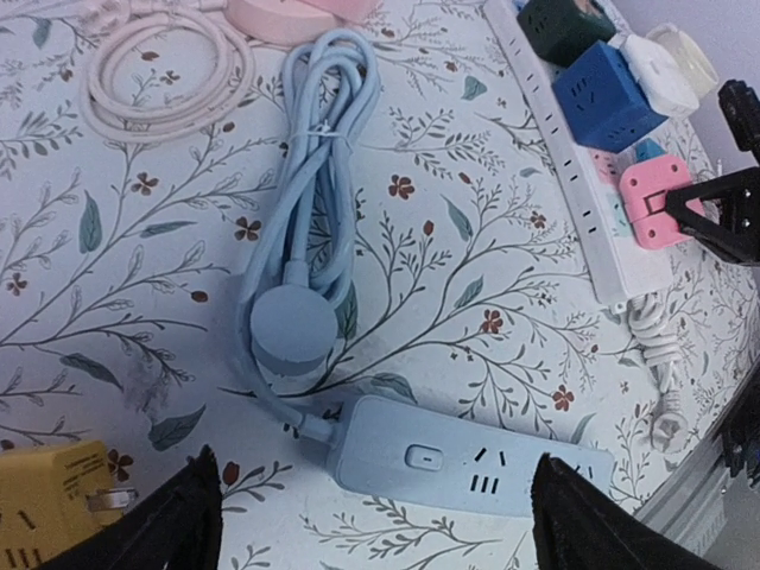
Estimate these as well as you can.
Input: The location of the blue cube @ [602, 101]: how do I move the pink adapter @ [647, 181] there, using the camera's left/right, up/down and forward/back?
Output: 1.6 inches left, 2.0 inches up and 0.5 inches back
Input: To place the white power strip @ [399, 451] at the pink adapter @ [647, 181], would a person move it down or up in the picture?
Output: Up
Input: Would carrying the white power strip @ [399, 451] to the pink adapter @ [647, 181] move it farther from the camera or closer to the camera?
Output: Farther
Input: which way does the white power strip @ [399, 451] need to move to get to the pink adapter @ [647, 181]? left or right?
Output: Right
